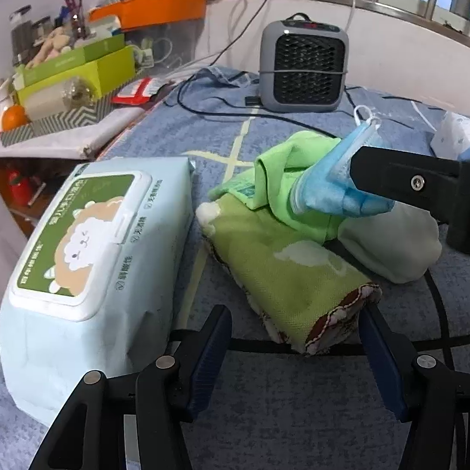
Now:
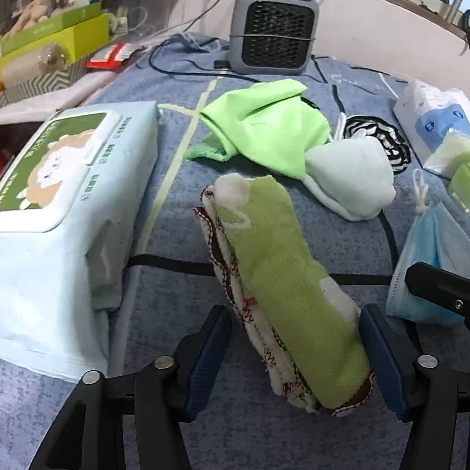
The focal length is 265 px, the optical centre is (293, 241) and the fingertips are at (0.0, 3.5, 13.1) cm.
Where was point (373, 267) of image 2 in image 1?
[419, 333]
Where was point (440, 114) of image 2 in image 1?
out of view
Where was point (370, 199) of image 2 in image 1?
[415, 258]
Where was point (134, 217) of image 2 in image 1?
[172, 291]
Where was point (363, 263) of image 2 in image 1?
[409, 330]
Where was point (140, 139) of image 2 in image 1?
[174, 208]
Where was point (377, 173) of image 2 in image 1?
[421, 232]
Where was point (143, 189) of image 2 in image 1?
[179, 255]
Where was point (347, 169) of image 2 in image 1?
[391, 230]
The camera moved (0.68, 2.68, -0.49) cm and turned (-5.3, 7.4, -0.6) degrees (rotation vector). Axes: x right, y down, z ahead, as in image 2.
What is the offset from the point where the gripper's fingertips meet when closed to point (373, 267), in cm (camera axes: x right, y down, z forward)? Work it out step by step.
Match in image 1: (419, 333)
Lens distortion: too large to triangulate
Estimated depth ~ 15.8 cm
Right of the camera = (x - centre x) * depth / focal length = (373 - 293) * 15.8 / 265 = 4.8 cm
Down from the camera = (y - centre y) * depth / focal length = (267 - 241) * 15.8 / 265 = 1.6 cm
Offset = (right, down, depth) - fingertips = (4.8, 1.6, 15.8) - (0.0, 3.5, 13.1) = (4.8, -1.9, 2.7) cm
Would closing now pinch that exact spot? no
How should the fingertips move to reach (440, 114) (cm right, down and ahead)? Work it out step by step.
Match in image 1: out of view, so can't triangulate
Estimated depth ~ 23.2 cm
Right of the camera ~ 15.9 cm
Down from the camera ~ -13.8 cm
Offset = (right, down, depth) - fingertips = (15.9, -13.8, 23.2) - (0.0, 3.5, 13.1) = (15.9, -17.3, 10.1) cm
Would closing now pinch that exact spot? no
